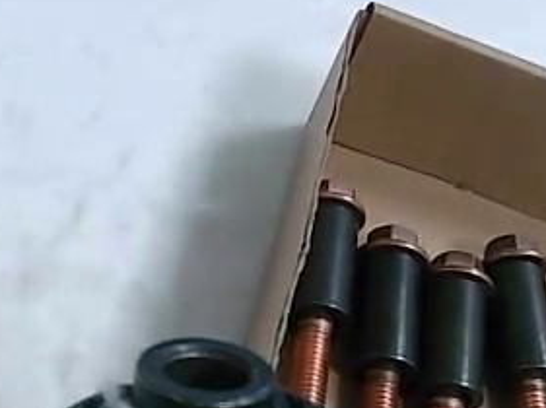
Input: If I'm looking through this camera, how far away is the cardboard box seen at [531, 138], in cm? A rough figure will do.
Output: around 26 centimeters
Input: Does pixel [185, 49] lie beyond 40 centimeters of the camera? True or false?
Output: false
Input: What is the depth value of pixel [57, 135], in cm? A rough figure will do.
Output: around 25 centimeters
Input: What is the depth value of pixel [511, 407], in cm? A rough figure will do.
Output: around 23 centimeters
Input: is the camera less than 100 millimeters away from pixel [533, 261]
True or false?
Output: false
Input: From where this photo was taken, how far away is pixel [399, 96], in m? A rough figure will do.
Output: around 0.26 meters
